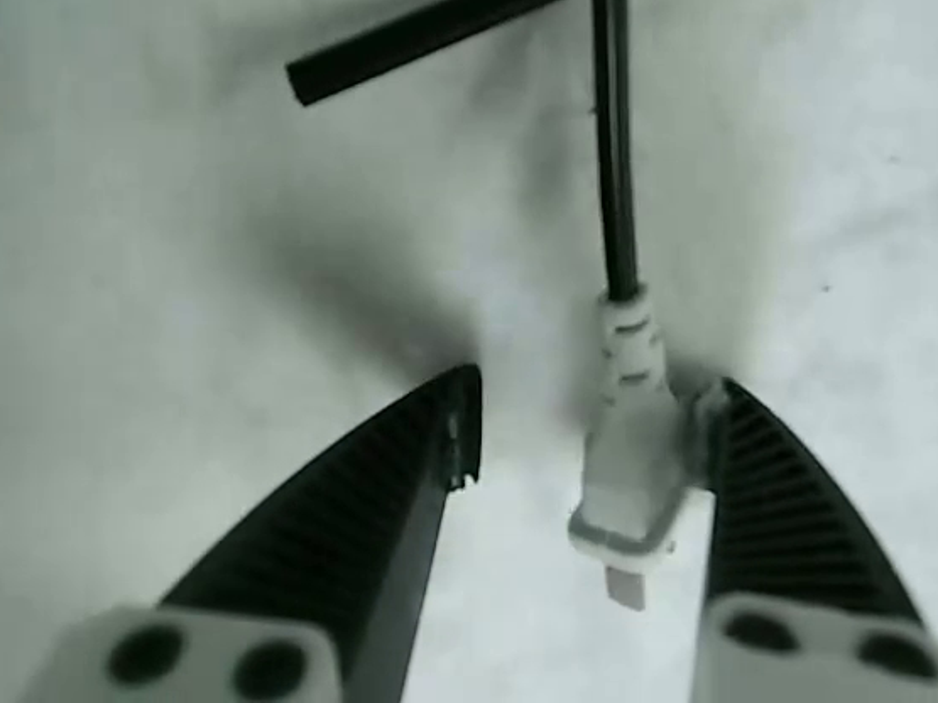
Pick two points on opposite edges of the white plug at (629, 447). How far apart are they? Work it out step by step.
Physical size ≈ 1.5 cm
Edge pixels: (587, 441), (681, 455)
Apparent size = √((681 - 587)² + (455 - 441)²) = 95 px
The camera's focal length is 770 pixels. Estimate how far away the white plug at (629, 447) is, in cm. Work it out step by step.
Distance = focal length × physical size / apparent size = 770 × 1.5 / 95 = 12.2 cm
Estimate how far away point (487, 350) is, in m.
0.129
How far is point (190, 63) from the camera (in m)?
0.109
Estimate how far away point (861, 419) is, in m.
0.132
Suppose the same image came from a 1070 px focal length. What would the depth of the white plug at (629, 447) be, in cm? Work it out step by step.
Distance = focal length × physical size / apparent size = 1070 × 1.5 / 95 = 16.9 cm
